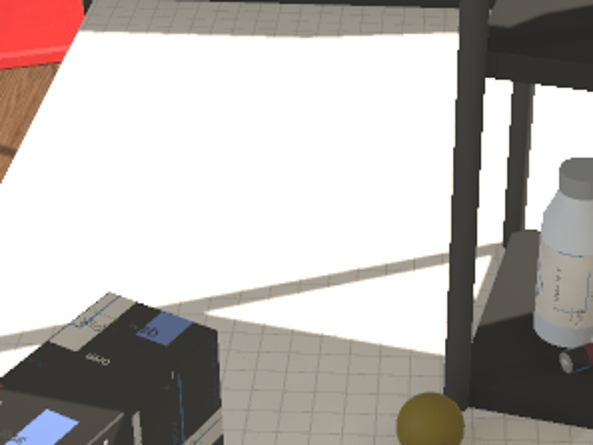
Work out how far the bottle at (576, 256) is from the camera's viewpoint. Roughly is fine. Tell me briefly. Close to 90 cm.
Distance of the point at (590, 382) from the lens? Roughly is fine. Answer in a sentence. It's about 91 cm away.
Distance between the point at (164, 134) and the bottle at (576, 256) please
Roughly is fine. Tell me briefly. Roughly 43 cm in a straight line.
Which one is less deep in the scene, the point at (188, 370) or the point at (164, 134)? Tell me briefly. The point at (188, 370), by the look of it.
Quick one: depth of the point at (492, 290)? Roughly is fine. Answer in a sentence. That's 99 cm.
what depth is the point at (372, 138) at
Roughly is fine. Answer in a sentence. That's 120 cm.
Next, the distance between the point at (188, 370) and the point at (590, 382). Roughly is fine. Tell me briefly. Close to 33 cm.
